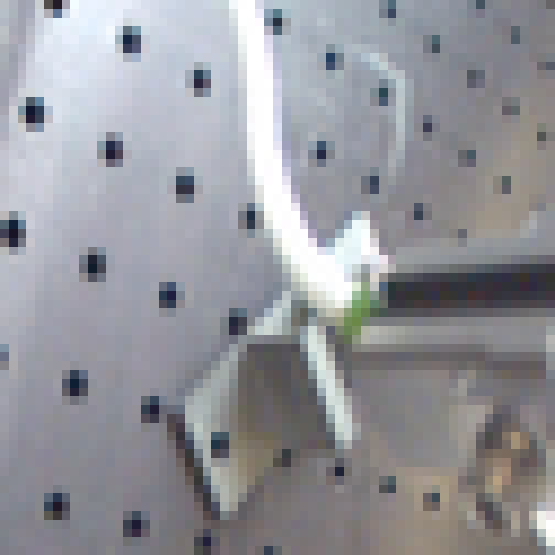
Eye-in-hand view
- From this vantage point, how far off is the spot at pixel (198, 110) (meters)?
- 0.266 meters.
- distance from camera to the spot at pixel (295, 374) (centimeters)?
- 26.1 centimeters.
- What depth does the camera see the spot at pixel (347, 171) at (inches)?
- 12.0 inches.
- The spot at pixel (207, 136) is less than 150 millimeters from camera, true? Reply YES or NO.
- NO.
